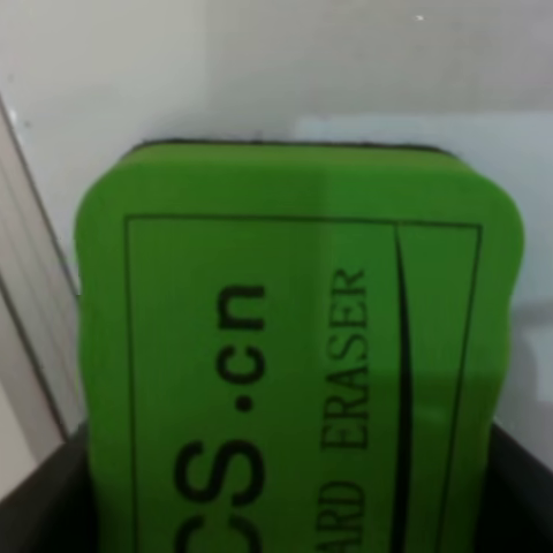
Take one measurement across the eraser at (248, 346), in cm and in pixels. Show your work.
True span ≈ 5.3 cm
Endpoints: (81, 346), (508, 346)
Span in pixels = 508 − 81 = 427 px
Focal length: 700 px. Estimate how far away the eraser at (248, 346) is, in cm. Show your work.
Depth = focal length × true span / span in pixels = 700 × 5.3 / 427 = 8.7 cm
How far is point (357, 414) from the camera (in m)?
0.09
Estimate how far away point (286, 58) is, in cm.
9.3
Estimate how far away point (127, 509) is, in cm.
9.2
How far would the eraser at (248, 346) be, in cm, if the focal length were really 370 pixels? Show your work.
Depth = focal length × true span / span in pixels = 370 × 5.3 / 427 = 4.6 cm
